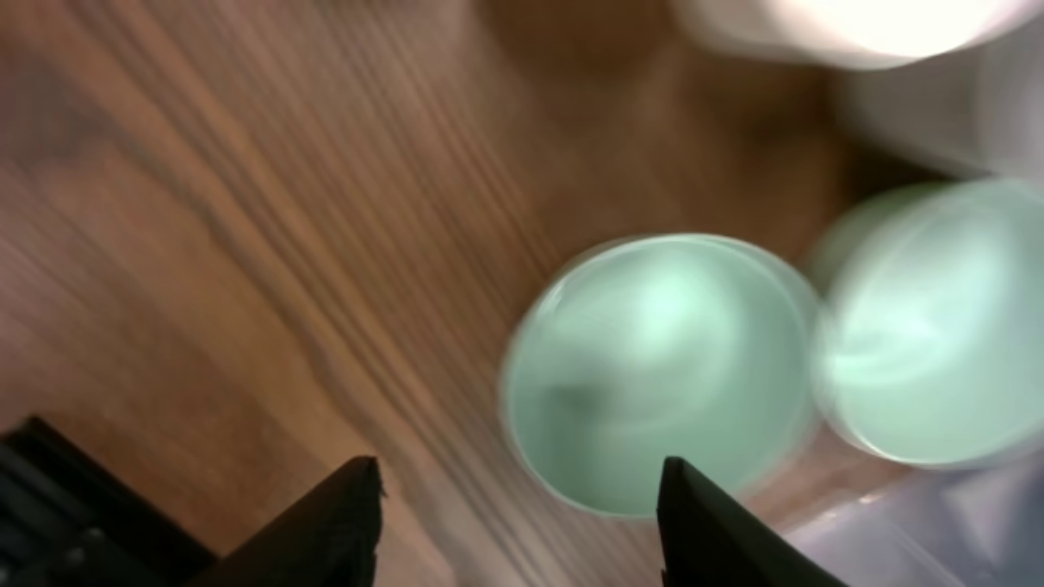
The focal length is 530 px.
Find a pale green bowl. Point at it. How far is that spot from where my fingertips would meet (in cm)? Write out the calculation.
Where the fingertips would meet: pixel (516, 482), depth ≈ 9.5 cm
Pale green bowl: pixel (658, 366), depth ≈ 24.8 cm
Forward = object depth − fingertip depth = 24.8 − 9.5 = 15.3 cm
Right of the fingertips ≈ 6.5 cm
Down from the fingertips ≈ -0.1 cm
Total distance = √(forward² + right² + down²) = √(15.3² + 6.5² + (-0.1)²) = 16.6 cm
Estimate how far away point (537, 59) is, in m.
0.203
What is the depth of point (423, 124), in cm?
20.9
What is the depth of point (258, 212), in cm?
21.7
